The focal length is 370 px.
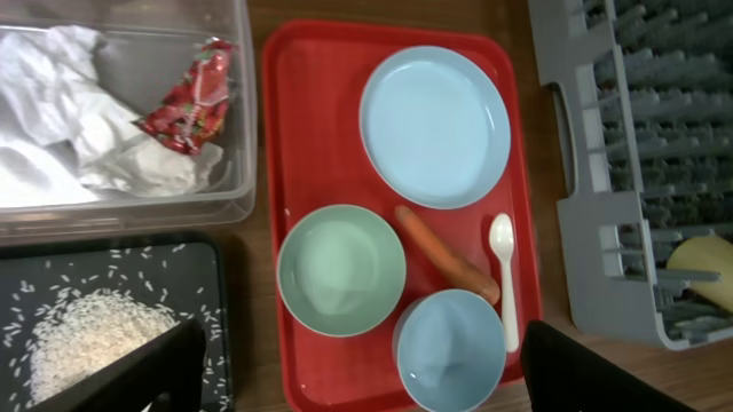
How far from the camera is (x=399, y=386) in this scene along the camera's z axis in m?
0.39

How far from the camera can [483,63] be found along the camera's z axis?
461 mm

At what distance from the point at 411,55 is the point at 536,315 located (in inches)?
13.09

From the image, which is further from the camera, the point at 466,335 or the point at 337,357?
the point at 466,335

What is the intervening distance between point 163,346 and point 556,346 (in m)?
0.08

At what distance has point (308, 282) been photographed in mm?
371

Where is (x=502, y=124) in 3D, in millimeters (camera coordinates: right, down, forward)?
(160, -98, 438)

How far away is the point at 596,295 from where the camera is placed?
0.43m

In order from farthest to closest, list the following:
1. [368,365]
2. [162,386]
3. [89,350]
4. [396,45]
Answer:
[396,45] > [368,365] > [89,350] > [162,386]

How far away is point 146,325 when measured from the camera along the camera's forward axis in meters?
0.33

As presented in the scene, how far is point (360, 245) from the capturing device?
0.38 m

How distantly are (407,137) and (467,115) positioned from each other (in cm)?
8.6

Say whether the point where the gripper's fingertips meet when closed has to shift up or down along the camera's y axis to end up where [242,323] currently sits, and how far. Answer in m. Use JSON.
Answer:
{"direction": "down", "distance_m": 0.078}

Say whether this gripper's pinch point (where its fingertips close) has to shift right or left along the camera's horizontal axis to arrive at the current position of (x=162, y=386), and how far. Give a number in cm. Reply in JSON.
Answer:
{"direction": "left", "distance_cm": 4.1}

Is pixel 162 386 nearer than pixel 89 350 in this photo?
Yes

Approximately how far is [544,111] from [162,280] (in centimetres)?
48.5

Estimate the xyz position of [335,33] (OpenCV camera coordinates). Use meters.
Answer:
(-0.035, -0.189, 0.403)

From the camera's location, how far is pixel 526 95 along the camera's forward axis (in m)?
0.48

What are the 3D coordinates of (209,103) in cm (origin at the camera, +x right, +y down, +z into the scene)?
(-14.4, -9.5, 33.8)

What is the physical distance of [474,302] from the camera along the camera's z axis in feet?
1.24

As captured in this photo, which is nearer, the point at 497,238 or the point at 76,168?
the point at 76,168

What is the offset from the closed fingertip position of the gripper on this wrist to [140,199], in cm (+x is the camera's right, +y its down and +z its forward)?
(-15.5, -3.9, 15.8)

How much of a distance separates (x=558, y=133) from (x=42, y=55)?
54.7cm

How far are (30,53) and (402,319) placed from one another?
1.292 feet

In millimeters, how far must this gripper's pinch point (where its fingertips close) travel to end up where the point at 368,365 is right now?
317

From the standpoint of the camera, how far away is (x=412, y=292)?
0.40 metres

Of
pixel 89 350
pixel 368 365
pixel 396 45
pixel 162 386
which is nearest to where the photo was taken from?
pixel 162 386
